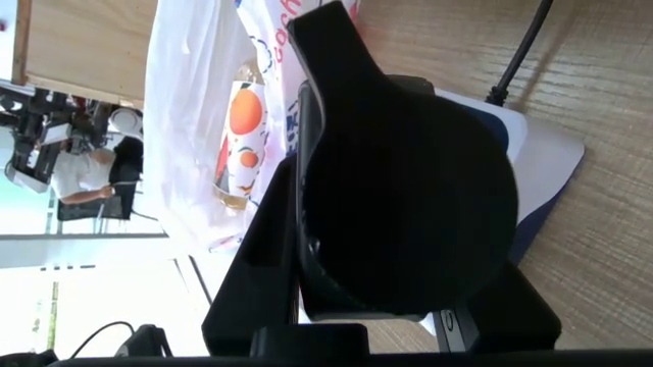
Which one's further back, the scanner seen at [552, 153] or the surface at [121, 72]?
The surface at [121, 72], it's more distant.

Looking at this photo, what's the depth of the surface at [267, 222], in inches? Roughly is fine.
About 4 in.

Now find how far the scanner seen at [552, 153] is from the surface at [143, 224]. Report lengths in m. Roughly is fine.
Somewhere around 3.31 m.

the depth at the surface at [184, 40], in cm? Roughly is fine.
That's 36 cm.

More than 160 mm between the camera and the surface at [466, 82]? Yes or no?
yes

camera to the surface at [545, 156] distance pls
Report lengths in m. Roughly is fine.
It's roughly 0.13 m from the lens.

